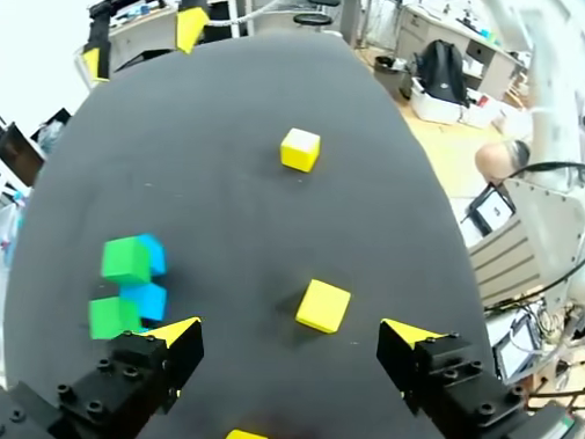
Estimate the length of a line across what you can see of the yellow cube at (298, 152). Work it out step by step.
Real size: about 4.0 cm
Edge pixels: (294, 167), (305, 131)
Size in pixels = sqrt((305 - 294)^2 + (167 - 131)^2) = 38 px
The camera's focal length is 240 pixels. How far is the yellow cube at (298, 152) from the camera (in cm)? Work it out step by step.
Depth = focal length * real size / size in pixels = 240 * 4.0 / 38 = 25.3 cm
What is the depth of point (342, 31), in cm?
190.7
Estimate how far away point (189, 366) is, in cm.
8.5
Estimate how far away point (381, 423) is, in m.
0.15
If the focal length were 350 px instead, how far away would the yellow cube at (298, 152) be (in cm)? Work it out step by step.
Depth = focal length * real size / size in pixels = 350 * 4.0 / 38 = 36.8 cm
